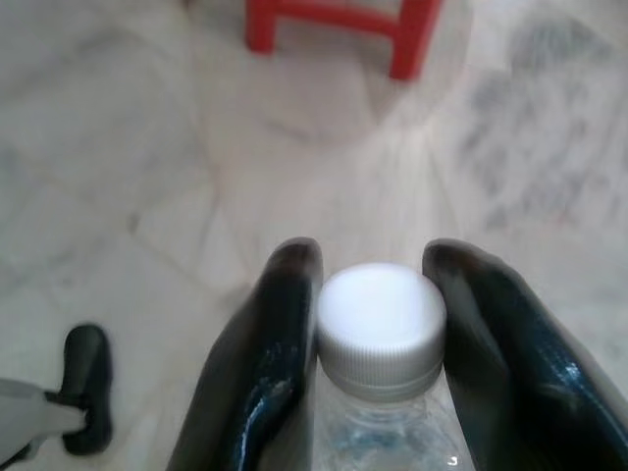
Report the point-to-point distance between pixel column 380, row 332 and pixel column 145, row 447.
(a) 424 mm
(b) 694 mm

b

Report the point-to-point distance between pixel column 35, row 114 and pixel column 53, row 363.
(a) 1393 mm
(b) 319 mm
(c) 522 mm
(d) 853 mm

c

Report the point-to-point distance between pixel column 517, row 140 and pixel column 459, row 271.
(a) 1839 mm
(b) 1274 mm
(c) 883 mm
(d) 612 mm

c

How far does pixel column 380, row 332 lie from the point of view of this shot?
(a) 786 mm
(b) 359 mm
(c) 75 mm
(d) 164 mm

c

